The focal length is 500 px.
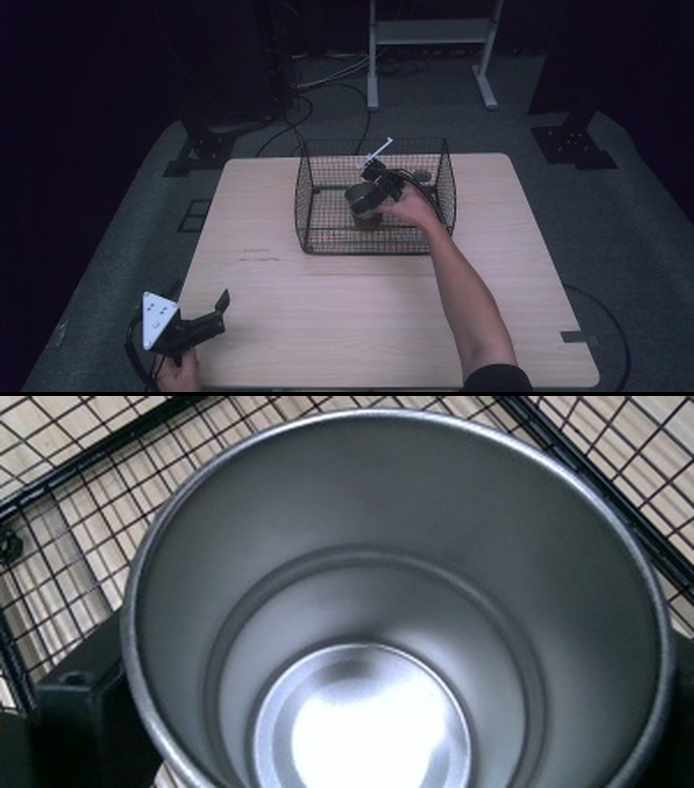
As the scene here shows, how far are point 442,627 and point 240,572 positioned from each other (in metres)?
0.046

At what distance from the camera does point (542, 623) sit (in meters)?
0.091

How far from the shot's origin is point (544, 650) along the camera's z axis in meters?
0.090

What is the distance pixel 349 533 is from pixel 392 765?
0.165 ft

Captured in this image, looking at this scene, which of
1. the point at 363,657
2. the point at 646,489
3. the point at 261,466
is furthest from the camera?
the point at 646,489

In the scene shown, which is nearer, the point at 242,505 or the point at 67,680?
the point at 67,680

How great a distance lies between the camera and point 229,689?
97 mm

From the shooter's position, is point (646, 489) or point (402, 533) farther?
point (646, 489)

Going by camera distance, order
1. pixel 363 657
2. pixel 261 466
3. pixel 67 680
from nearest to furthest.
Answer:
pixel 67 680, pixel 261 466, pixel 363 657

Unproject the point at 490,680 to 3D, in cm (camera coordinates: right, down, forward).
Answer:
(2.9, 1.8, 10.5)

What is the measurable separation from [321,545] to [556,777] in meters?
0.057

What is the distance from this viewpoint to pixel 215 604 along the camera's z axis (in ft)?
0.294

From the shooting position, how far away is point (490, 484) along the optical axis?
8.7 centimetres

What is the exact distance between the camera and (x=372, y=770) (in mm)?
107

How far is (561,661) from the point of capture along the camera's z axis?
0.086m

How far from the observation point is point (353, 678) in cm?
12.2

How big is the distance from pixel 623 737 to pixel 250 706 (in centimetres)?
6.9

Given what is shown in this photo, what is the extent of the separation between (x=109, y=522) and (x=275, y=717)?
118mm

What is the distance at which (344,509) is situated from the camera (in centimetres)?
9.6

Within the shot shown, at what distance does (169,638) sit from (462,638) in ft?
0.203

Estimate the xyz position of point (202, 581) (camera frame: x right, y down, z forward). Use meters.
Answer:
(-0.025, -0.002, 0.084)

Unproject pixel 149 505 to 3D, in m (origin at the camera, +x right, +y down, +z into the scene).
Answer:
(-0.076, -0.033, 0.188)
